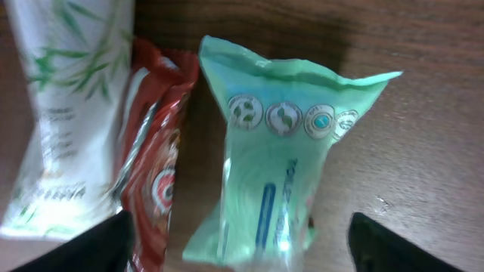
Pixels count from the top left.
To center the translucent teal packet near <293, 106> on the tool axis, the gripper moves 2 centimeters to the right and 4 centimeters up.
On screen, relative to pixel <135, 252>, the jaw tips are higher.
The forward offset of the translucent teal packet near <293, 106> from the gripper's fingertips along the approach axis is 2 centimeters.
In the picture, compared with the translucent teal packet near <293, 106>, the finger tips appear lower.
